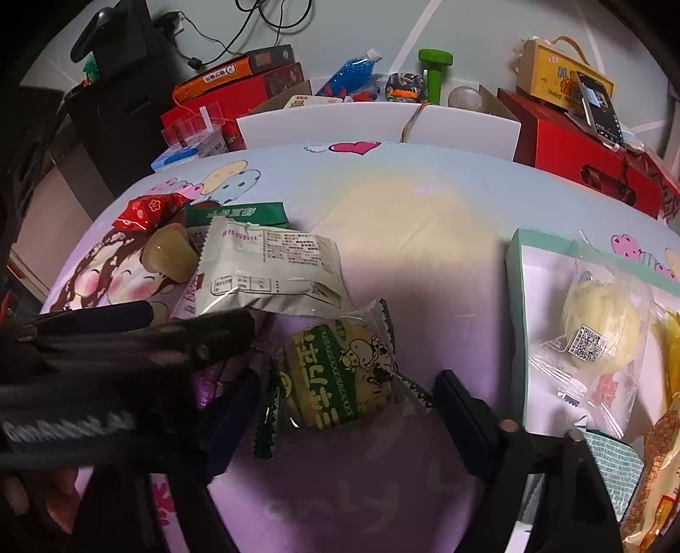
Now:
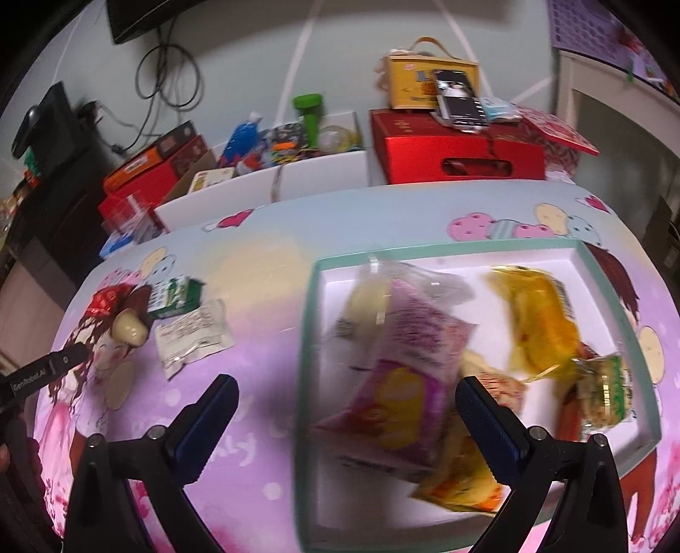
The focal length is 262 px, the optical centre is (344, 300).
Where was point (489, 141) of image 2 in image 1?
[624, 163]
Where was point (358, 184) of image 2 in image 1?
[507, 156]
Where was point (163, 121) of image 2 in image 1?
[257, 40]
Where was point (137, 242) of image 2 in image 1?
[203, 156]
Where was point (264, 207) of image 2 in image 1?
[393, 144]
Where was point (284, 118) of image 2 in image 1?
[402, 68]
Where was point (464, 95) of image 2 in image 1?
[606, 108]
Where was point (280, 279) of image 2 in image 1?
[443, 236]
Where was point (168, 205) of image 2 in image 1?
[257, 117]
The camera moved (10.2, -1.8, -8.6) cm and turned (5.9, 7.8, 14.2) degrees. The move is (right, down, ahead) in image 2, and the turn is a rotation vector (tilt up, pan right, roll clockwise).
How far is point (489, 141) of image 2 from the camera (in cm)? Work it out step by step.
Same point in image 1: (624, 163)
Lens distortion: too large to triangulate
Estimated depth ≈ 34.9 cm
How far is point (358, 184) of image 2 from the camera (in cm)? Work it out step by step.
Same point in image 1: (507, 156)
Lens distortion: too large to triangulate
Estimated depth ≈ 39.0 cm
